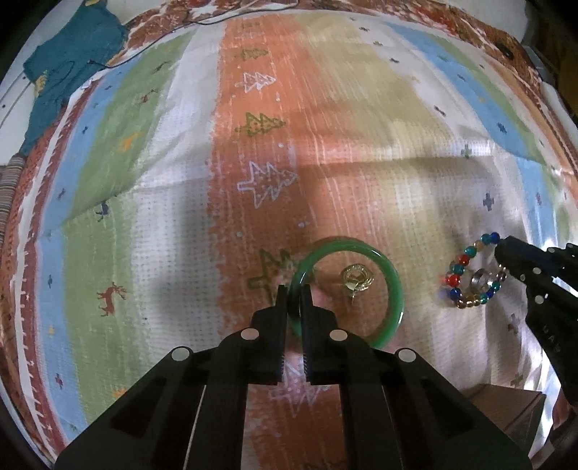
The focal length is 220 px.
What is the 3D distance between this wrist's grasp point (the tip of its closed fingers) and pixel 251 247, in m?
0.04

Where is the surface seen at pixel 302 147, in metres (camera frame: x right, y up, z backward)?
(0.007, 0.068, -0.158)

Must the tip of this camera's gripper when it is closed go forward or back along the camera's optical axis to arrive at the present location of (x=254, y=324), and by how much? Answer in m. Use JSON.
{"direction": "back", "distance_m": 0.046}

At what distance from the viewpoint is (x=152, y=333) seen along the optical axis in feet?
0.38

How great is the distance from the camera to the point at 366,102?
0.17 meters

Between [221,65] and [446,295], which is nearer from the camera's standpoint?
[446,295]

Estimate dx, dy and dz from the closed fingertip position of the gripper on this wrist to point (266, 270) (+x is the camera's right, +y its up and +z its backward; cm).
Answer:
(-1.5, 1.6, -0.1)

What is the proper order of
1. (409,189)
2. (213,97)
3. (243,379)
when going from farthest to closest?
(213,97) > (409,189) > (243,379)

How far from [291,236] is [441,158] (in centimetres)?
14.9

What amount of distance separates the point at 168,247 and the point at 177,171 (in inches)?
2.39

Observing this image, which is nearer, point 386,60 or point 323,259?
point 323,259

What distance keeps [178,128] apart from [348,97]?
0.16 m

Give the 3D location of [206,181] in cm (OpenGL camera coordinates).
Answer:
(-6.3, 4.1, -14.8)

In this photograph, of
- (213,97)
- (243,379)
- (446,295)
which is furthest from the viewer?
(213,97)

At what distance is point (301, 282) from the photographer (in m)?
0.12

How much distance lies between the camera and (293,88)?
0.594 ft

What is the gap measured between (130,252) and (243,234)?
90mm

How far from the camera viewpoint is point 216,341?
11.7 centimetres

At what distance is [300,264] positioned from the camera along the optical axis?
12.9 cm

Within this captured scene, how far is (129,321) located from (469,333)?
0.25m

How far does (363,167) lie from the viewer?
0.499ft

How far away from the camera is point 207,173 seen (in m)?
0.15

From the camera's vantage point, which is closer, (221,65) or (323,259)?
(323,259)

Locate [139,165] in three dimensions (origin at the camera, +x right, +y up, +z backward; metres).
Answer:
(-0.137, 0.065, -0.156)

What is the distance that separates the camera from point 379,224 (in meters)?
0.14

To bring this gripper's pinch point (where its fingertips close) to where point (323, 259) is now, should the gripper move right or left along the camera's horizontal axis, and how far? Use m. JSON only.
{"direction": "right", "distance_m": 0.019}

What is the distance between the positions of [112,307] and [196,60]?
304 millimetres
